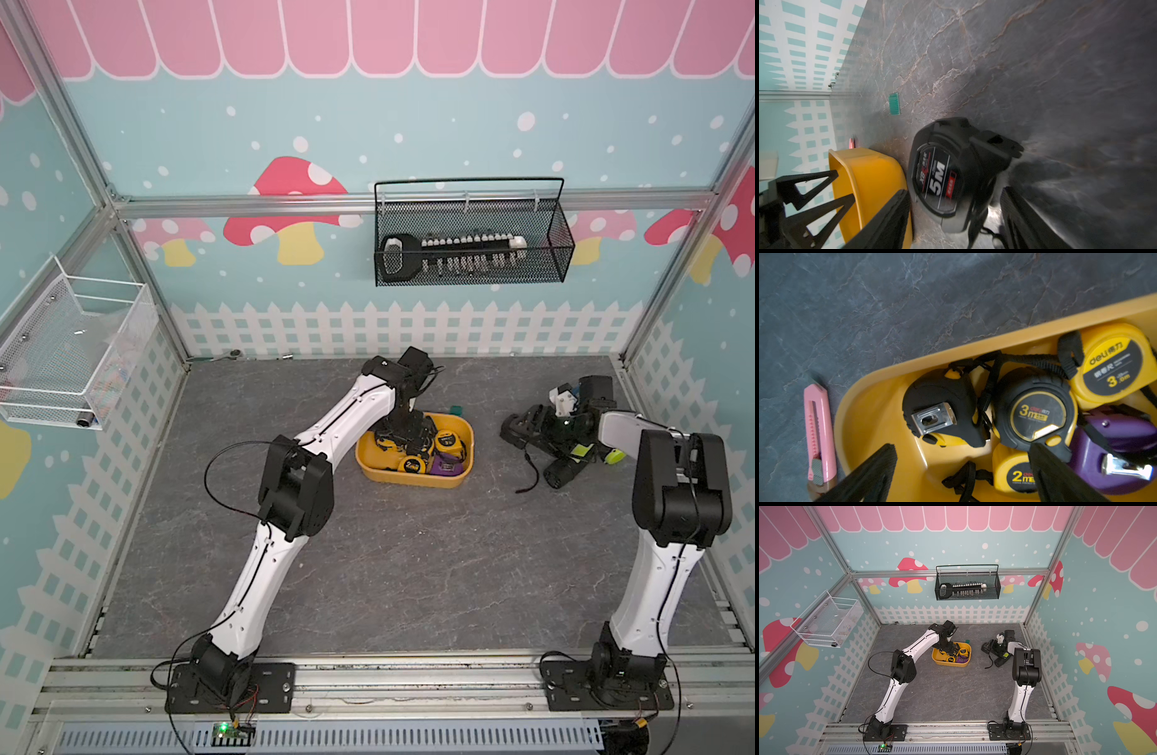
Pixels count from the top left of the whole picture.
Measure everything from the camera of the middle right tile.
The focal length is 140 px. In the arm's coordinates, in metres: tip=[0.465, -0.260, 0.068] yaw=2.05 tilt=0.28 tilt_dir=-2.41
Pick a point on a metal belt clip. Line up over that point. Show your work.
Metal belt clip: pixel (942, 408)
Going straight down, the gripper lands at: (960, 440)
Error right in the picture ≈ -0.013 m
Error up in the picture ≈ 0.026 m
Picture right, in the arm's axes = (cos(yaw), sin(yaw)) = (cos(2.05), sin(2.05)) = (-0.461, 0.887)
Picture up, in the arm's axes = (-sin(yaw), cos(yaw)) = (-0.887, -0.461)
Move = error right × picture right + error up × picture up = -0.013 × (-0.461, 0.887) + 0.026 × (-0.887, -0.461) = (-0.017, -0.024) m
New position = tip + move = (0.465, -0.260) + (-0.017, -0.024) = (0.448, -0.284) m
Length of the move = √((-0.017)² + (-0.024)²) = 0.029 m
Already lined up (within 0.02 m)? 0.029 ≥ 0.02, so no
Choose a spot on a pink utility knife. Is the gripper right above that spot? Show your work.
Pink utility knife: pixel (819, 432)
Going straight down, the gripper lands at: (960, 440)
Error right in the picture ≈ -0.156 m
Error up in the picture ≈ -0.018 m (as if seen from straight overhead; perspective puts the point's pixel above the landing spot)
Picture right, in the arm's axes = (cos(yaw), sin(yaw)) = (cos(2.05), sin(2.05)) = (-0.461, 0.887)
Picture up, in the arm's axes = (-sin(yaw), cos(yaw)) = (-0.887, -0.461)
Move = error right × picture right + error up × picture up = -0.156 × (-0.461, 0.887) + (-0.018) × (-0.887, -0.461) = (0.088, -0.130) m
New position = tip + move = (0.465, -0.260) + (0.088, -0.130) = (0.553, -0.390) m
Length of the move = √(0.088² + (-0.130)²) = 0.157 m
Lined up (within 0.02 m)? 0.157 ≥ 0.02, so no
